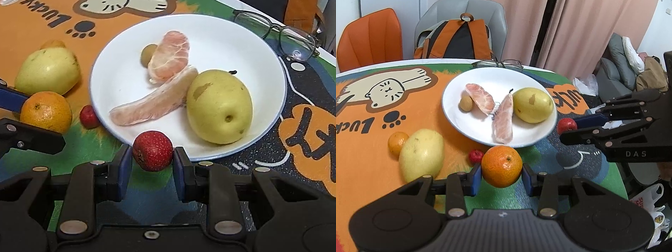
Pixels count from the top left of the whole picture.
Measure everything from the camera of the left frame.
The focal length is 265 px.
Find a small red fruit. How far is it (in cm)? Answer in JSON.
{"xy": [153, 150], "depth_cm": 13.7}
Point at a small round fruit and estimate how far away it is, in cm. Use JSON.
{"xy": [148, 53], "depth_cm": 30.9}
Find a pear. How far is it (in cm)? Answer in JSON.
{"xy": [219, 106], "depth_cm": 20.3}
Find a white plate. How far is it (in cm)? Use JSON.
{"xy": [218, 32], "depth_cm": 32.1}
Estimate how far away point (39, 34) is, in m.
0.413
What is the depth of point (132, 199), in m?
0.221
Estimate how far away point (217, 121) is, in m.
0.203
